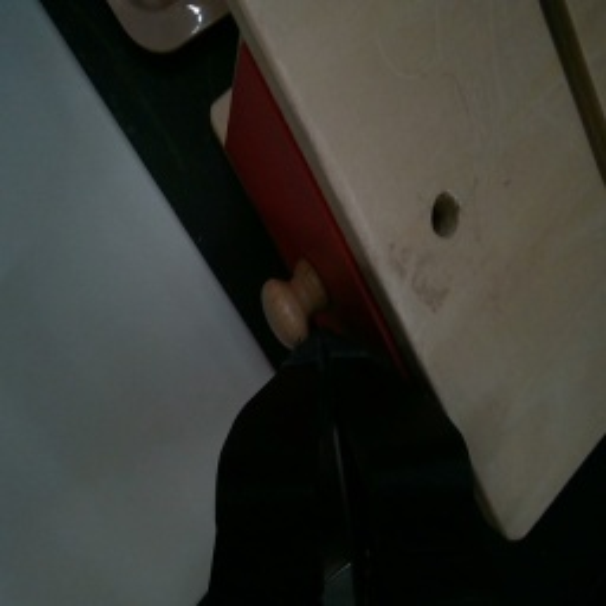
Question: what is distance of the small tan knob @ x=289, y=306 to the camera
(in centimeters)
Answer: 13.2 centimeters, roughly.

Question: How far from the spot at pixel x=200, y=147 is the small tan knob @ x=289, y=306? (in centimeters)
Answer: Looks like 9.4 centimeters.

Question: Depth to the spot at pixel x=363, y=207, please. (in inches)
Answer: The camera is 3.7 inches from the spot at pixel x=363, y=207.

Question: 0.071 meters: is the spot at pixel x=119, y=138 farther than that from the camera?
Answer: yes

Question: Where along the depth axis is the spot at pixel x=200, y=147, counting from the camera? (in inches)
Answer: Somewhere near 7.4 inches.

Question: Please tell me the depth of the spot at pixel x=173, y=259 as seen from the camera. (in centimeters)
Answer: Depth: 18.7 centimeters.

